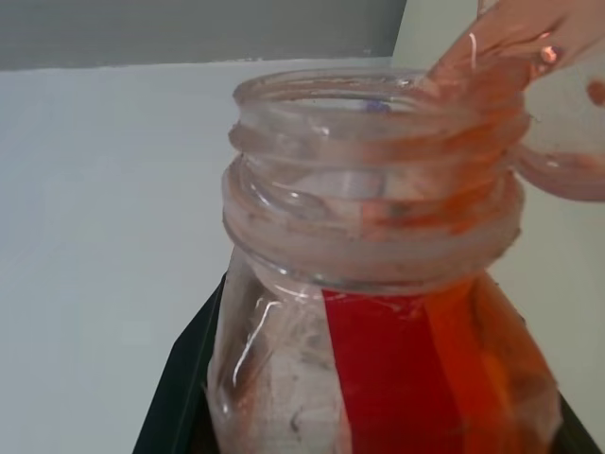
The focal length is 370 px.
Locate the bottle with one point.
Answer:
[369,246]

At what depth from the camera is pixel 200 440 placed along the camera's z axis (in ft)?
0.197

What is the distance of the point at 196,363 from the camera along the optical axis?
0.219 feet

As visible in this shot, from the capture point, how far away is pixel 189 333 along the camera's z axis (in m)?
0.073
